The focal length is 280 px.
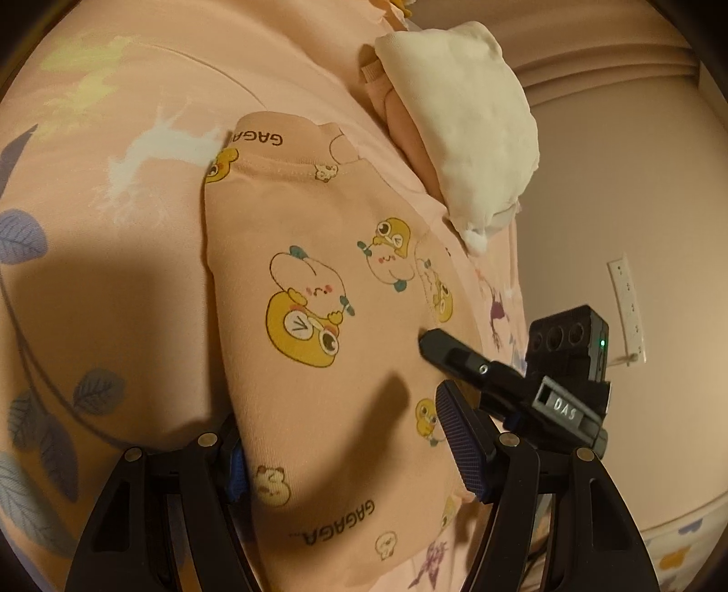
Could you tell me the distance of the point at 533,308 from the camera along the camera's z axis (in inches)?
40.61

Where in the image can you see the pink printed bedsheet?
(114, 292)

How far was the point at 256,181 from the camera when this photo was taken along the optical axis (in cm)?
10.9

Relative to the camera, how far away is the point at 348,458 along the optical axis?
97mm

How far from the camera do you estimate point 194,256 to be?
0.092 m

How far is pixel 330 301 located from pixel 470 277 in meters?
0.284

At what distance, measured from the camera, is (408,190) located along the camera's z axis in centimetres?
26.6

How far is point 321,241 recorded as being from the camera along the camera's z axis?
0.125 meters

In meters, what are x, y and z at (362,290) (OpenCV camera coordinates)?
(0.000, -0.011, 0.136)

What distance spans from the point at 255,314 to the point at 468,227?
327 millimetres

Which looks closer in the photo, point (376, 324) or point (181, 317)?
point (181, 317)

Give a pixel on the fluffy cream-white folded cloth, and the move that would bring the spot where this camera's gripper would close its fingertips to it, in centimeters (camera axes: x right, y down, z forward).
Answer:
(469, 137), offset (12.6, -24.3, 14.0)

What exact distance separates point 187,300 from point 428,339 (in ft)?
0.404

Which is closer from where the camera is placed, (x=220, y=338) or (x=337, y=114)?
(x=220, y=338)

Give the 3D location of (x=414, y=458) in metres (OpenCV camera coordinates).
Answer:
(0.025, 0.071, 0.123)

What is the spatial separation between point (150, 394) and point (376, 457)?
9.0 cm

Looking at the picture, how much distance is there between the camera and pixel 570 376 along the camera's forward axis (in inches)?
5.81

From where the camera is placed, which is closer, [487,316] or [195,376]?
[195,376]

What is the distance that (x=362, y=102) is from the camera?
0.251m
